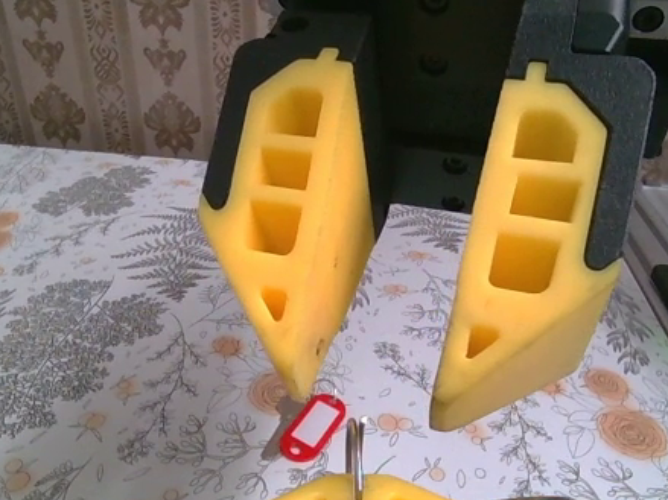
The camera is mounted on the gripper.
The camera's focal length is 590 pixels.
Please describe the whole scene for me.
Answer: Two yellow gripper fingers in black mounts reach down over a table with a white covering printed with flowers and leaves. A small red tag with a white panel lies near the fingertips, and a yellow object with a metal loop is partly visible at the bottom edge. Patterned wallpaper is visible in the background.
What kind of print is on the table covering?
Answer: Flowers and leafy plants
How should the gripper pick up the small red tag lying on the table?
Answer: Grip it gently by its edges with the fingertips, since it is thin and lies flat.
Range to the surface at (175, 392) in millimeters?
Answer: 345
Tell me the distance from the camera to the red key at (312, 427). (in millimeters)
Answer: 320
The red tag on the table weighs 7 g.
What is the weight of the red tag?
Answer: 7 g
